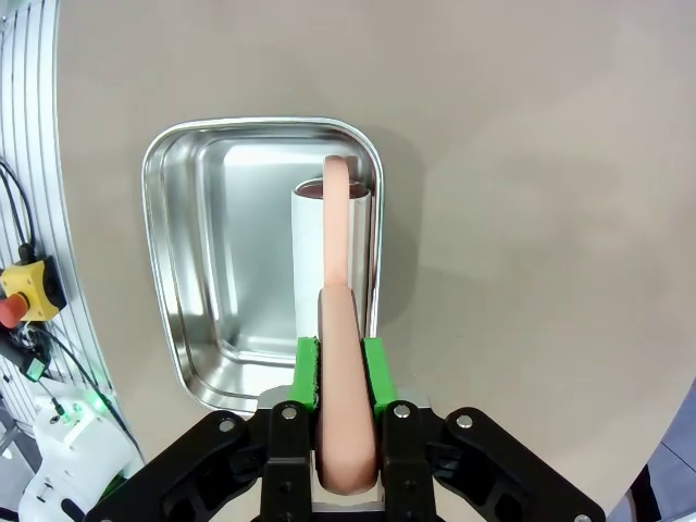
### Checking: how far is the point at (369, 134) from my camera right now, in cm? No need to be exact. Number only.
23

### How much distance separates the camera from the point at (442, 191), in cm? No need to be exact. Number only.
24

### For this image, is the point at (129, 132) less than 54 centimetres away from the camera? (yes/no)
Yes.

### How far from the camera would you say the point at (269, 434) is, in cm? No need to be exact. Number only.
10

